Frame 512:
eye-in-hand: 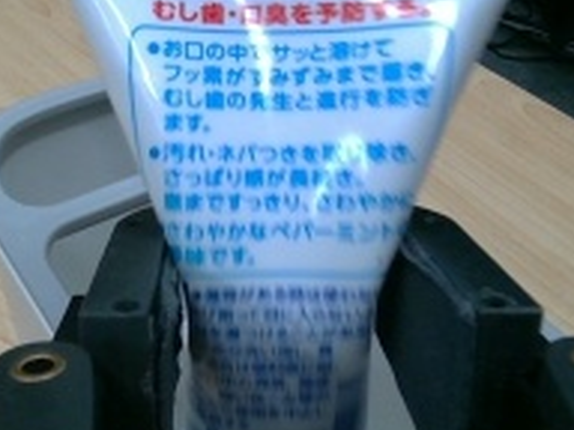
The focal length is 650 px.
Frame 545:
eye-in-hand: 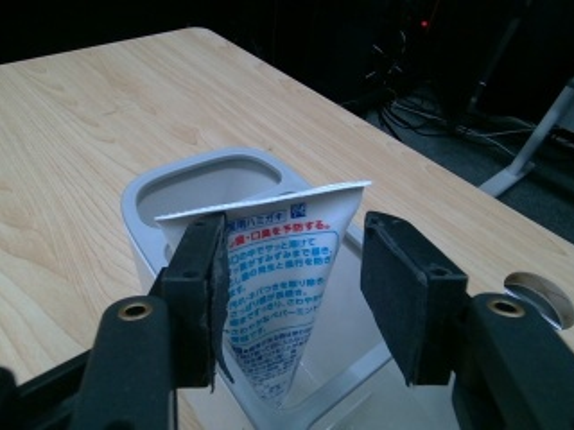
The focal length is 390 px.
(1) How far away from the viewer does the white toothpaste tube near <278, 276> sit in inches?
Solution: Around 4.4in.
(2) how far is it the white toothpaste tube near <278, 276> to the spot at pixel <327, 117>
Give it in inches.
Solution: Around 14.1in.
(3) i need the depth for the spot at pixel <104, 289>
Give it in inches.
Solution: Around 9.8in.
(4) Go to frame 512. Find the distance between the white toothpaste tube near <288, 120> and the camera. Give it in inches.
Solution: Around 3.2in.
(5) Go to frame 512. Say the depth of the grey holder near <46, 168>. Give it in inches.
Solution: Around 5.8in.
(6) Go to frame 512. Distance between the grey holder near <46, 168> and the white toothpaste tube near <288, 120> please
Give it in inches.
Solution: Around 3.4in.
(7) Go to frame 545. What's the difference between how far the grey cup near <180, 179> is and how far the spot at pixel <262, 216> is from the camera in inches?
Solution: Around 2.8in.
